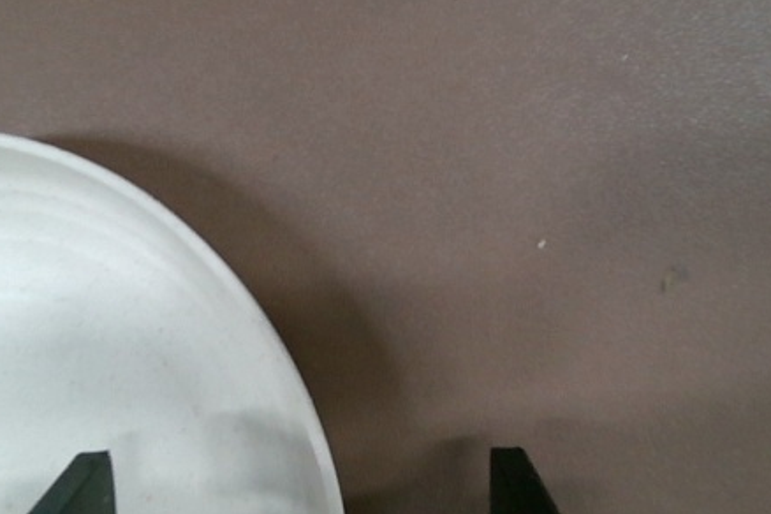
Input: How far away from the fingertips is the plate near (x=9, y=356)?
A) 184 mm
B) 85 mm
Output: B
